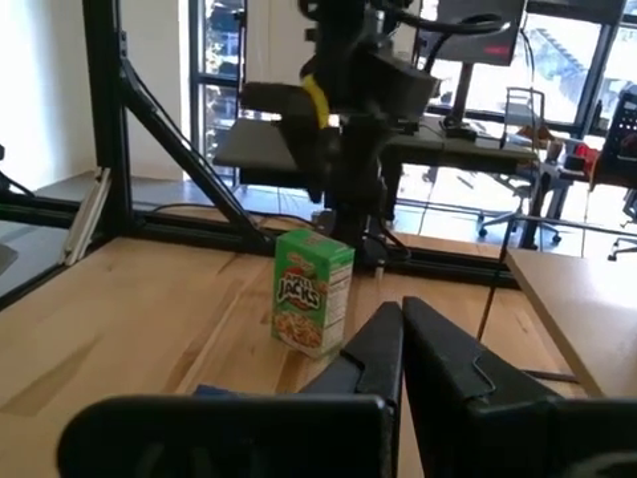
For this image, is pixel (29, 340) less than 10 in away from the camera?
No.

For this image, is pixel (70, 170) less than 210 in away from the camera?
Yes.

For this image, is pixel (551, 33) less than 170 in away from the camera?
Yes.

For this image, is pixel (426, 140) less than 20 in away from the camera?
No.

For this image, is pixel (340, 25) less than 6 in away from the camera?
No.

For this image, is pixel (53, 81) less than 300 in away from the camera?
Yes.

